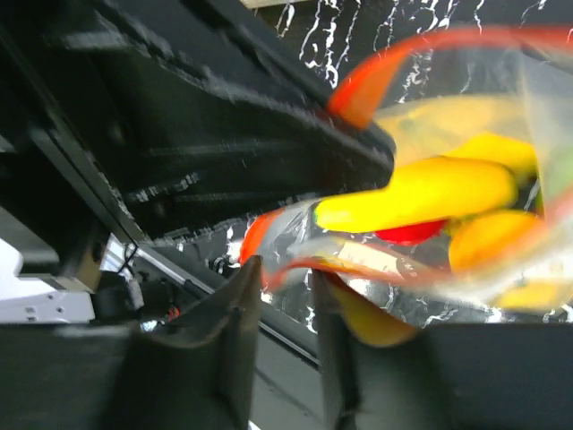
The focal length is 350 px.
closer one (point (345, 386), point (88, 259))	point (345, 386)
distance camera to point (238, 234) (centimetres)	49.0
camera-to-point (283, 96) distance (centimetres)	8.3
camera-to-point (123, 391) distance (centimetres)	3.4
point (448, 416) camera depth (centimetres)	3.1
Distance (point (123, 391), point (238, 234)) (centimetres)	46.0
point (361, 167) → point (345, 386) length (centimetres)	6.3
